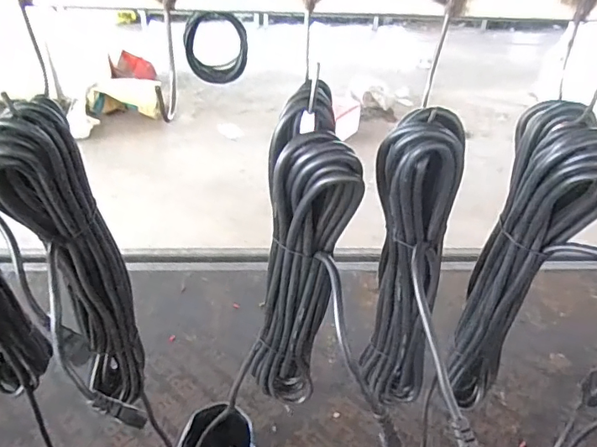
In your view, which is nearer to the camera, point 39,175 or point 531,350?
point 39,175

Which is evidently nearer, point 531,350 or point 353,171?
point 353,171

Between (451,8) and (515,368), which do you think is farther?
(515,368)

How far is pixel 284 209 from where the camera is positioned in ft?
1.285

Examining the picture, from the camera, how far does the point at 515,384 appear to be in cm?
100.0

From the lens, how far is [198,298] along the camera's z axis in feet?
3.944

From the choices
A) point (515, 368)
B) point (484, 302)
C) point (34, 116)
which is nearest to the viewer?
point (34, 116)

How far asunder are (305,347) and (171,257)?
2.886ft

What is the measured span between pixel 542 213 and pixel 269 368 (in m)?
0.315

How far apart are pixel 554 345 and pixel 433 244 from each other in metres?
0.849

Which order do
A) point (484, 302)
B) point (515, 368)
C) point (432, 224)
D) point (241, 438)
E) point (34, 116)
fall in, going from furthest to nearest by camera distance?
point (515, 368)
point (241, 438)
point (484, 302)
point (432, 224)
point (34, 116)

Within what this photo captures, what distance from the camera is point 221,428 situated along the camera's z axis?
0.825 m

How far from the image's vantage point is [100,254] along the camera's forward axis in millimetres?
445

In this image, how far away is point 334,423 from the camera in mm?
920

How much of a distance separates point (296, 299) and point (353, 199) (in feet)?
0.422

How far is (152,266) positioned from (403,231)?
3.178 feet

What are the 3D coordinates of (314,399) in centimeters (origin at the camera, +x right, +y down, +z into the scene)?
(3.2, 35.2, 99.2)

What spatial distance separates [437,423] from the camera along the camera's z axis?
924 mm

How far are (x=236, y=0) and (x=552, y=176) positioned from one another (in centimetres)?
25.8

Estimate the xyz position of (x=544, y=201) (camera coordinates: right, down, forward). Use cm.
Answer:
(18.5, -1.6, 38.2)

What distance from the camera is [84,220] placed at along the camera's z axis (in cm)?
41.2

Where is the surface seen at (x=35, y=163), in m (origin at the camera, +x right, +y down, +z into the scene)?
(-0.186, -0.042, 0.354)

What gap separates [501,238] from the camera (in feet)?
1.441
